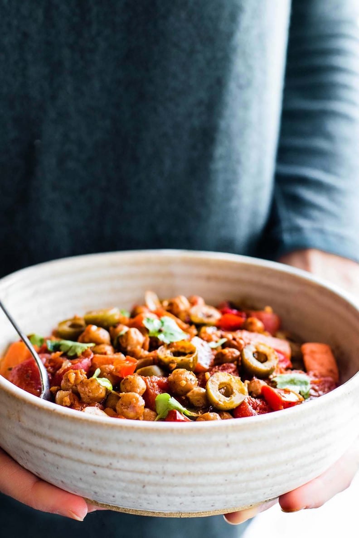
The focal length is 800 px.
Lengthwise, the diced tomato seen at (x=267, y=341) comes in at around 0.03 m.
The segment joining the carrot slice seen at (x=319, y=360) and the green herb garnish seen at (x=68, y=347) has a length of 0.12 m.
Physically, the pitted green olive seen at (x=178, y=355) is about 0.02 m in length.
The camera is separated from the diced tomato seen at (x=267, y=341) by 0.40 m.
